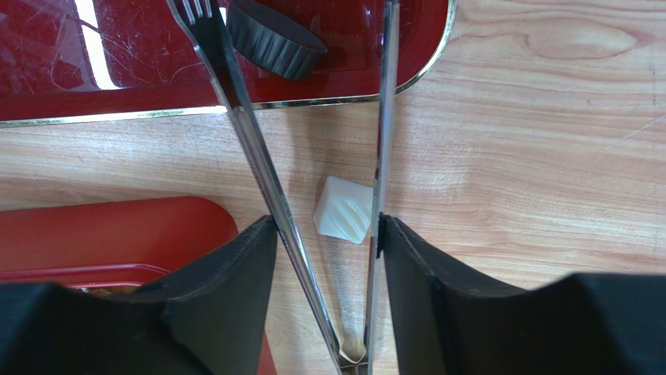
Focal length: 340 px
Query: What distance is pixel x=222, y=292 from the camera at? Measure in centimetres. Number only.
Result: 7.4
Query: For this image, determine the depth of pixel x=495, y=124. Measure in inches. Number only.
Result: 5.9
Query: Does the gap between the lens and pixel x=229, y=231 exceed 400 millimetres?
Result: No
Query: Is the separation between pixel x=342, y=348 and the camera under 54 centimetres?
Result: Yes
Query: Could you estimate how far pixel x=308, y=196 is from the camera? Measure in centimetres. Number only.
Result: 16.9
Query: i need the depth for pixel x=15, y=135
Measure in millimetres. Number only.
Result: 157
